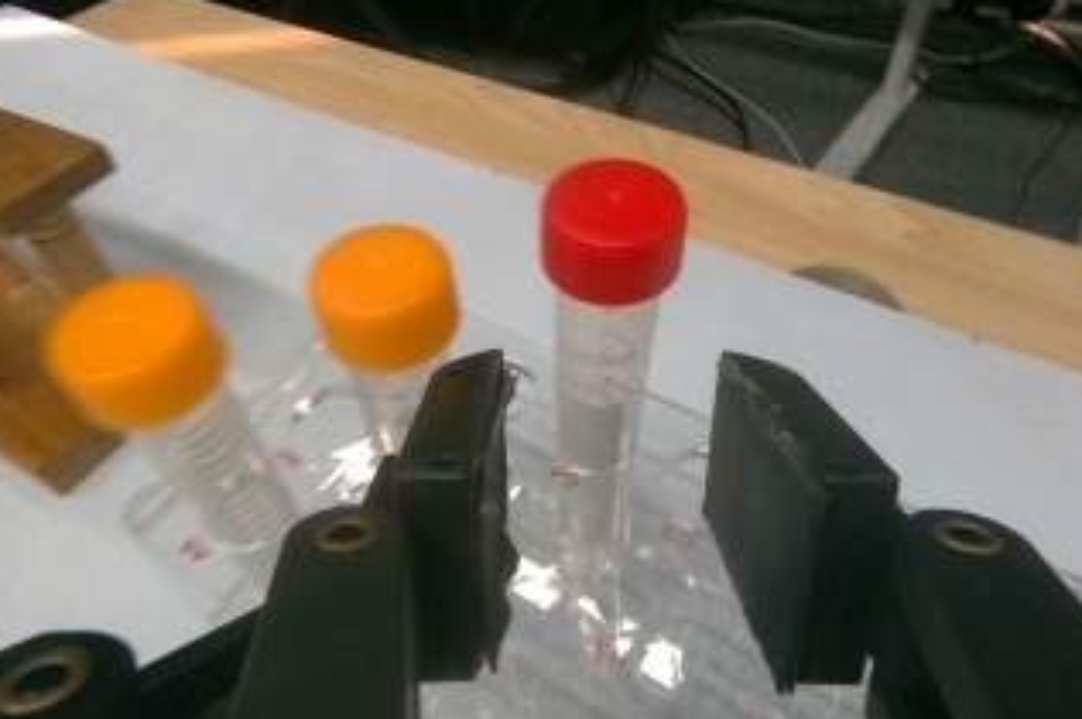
From the viewpoint of this photo, the red cap at (614, 210) is 103mm away.
The real width of the red cap at (614, 210) is roughly 19mm.
